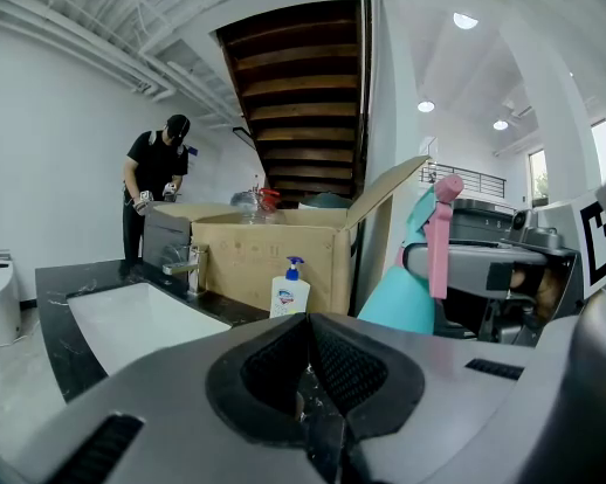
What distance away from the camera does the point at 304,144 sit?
2.035 meters

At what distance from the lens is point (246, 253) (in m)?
0.500

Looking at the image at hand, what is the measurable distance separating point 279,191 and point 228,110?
59.93 inches

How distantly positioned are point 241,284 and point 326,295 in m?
0.265

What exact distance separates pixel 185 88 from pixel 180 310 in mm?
2500

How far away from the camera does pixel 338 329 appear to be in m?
0.087

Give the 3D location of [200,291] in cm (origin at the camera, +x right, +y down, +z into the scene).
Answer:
(-35.1, 17.6, 55.4)

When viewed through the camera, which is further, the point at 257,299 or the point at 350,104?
the point at 350,104

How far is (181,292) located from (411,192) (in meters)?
0.884

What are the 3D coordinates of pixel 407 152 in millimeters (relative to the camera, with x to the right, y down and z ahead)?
(401, -337, 564)

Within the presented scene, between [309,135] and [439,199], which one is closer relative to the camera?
[439,199]

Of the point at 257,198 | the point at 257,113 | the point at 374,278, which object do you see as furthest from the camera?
the point at 257,113

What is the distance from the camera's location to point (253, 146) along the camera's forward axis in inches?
120.53

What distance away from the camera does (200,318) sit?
44.7 centimetres

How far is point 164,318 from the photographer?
0.436m

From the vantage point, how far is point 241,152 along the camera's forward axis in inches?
123.76

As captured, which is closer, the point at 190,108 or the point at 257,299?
the point at 257,299

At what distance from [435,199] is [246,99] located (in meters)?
2.221

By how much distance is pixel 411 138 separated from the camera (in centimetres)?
55.3

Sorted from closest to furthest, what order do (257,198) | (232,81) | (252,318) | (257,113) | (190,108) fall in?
(252,318), (257,198), (232,81), (257,113), (190,108)

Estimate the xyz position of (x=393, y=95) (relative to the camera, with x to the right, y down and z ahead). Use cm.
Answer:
(40.4, -64.4, 57.8)

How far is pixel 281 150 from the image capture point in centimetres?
217.7

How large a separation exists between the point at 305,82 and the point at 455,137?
4.112 m
